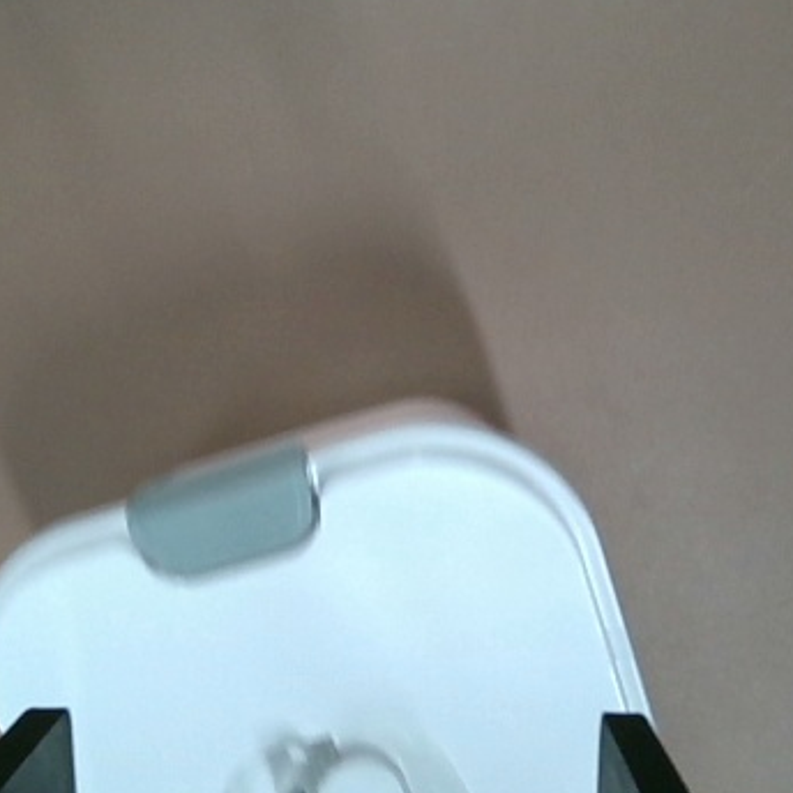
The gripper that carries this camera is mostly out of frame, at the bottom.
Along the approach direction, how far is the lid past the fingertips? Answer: 151 millimeters or so.
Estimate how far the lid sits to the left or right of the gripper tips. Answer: My estimate is 10 millimeters left.
